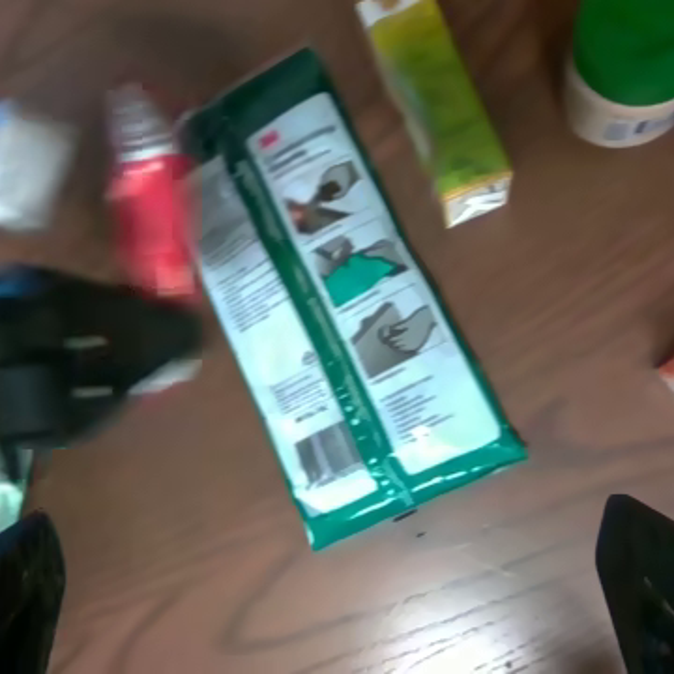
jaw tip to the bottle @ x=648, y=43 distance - 28.0 cm
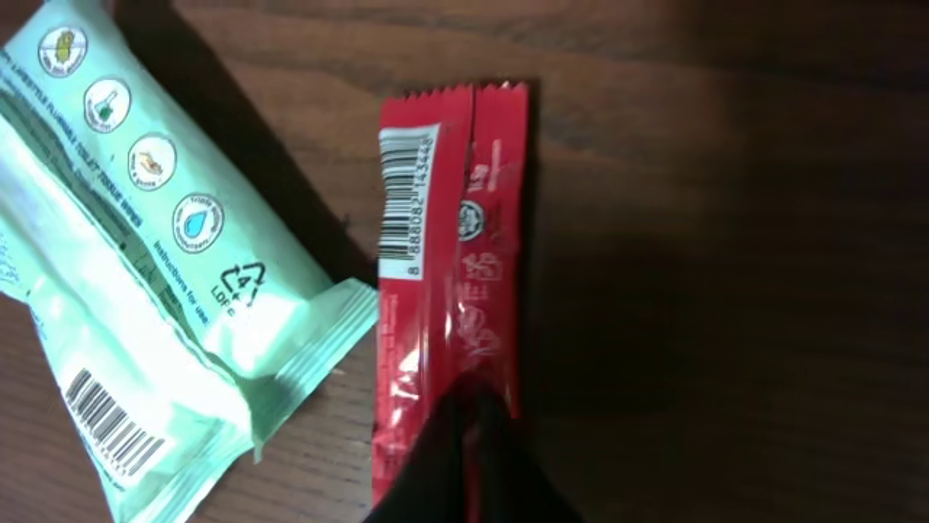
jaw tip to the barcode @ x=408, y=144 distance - 6.0 cm
